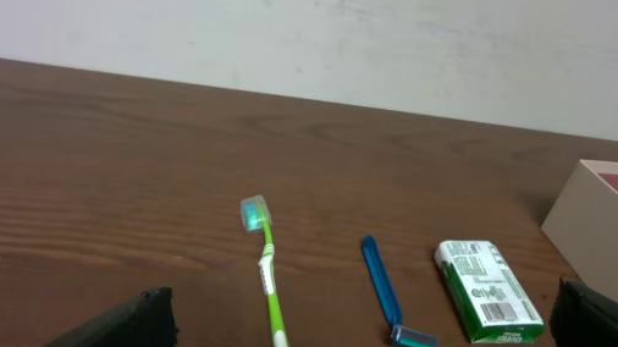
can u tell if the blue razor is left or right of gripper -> right
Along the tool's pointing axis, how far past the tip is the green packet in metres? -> 0.144
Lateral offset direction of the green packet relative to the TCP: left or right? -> right
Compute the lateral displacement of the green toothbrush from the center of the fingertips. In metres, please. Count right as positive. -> -0.086
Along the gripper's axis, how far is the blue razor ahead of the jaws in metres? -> 0.121
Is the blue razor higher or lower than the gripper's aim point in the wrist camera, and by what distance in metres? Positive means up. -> -0.157
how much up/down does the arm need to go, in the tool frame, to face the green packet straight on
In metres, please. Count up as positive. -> -0.151
